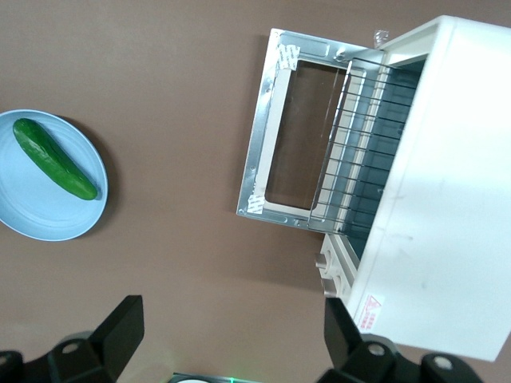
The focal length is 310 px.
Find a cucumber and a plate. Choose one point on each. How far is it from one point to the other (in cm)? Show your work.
Cucumber: pixel (34, 140), depth ≈ 47.7 cm
Plate: pixel (37, 209), depth ≈ 54.6 cm
Gap in the image plane ≈ 12.2 cm
Depth gap = 54.6 − 47.7 = 6.9 cm
Total distance = √(gap in the image plane² + depth gap²) = √(12.2² + 6.9²) = 14.0 cm
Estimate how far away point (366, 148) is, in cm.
46.3
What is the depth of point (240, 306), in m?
0.61
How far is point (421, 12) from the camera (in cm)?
45.7
